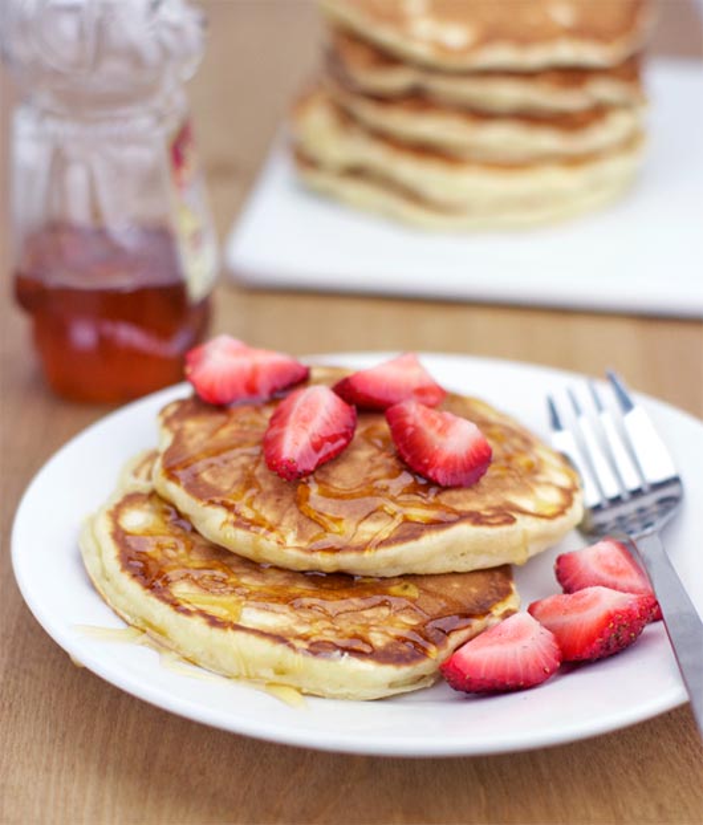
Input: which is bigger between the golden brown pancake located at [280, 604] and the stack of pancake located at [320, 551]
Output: The bigger one is the stack of pancake.
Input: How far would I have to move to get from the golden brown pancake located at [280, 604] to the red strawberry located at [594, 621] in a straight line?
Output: 8.1 centimetres or so.
